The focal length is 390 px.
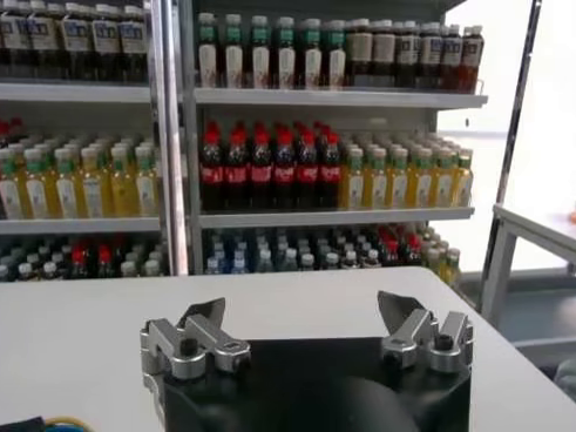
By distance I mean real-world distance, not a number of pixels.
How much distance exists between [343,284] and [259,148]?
0.631 meters

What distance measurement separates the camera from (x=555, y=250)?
0.908 metres

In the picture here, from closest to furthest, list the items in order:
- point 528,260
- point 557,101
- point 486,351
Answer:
1. point 486,351
2. point 557,101
3. point 528,260

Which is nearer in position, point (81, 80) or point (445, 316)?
point (445, 316)

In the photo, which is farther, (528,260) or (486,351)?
(528,260)

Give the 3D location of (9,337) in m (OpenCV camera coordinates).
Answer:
(-0.339, 0.148, 0.473)

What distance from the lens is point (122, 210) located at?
113.3 cm

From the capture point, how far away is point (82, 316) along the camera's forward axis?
0.519 metres

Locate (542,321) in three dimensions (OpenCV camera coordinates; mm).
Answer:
(1283, 529, 1916)

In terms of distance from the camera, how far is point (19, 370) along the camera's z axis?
421mm

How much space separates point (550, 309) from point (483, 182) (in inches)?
33.02

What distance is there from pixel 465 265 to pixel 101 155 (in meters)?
1.686

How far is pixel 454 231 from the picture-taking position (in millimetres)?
1852

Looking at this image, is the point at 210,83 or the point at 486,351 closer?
the point at 486,351

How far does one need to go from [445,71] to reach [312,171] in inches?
20.07

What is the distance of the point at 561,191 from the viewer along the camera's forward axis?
199.2 centimetres

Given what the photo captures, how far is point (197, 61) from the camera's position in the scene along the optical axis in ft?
3.577

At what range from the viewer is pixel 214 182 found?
114.0 cm

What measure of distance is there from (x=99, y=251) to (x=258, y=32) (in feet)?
2.663

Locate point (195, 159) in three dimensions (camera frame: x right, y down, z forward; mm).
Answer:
(-264, -162, 1116)

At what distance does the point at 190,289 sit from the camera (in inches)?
23.34

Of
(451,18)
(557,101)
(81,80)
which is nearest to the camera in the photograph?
(81,80)

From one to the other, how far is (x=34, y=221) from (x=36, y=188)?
0.300 feet
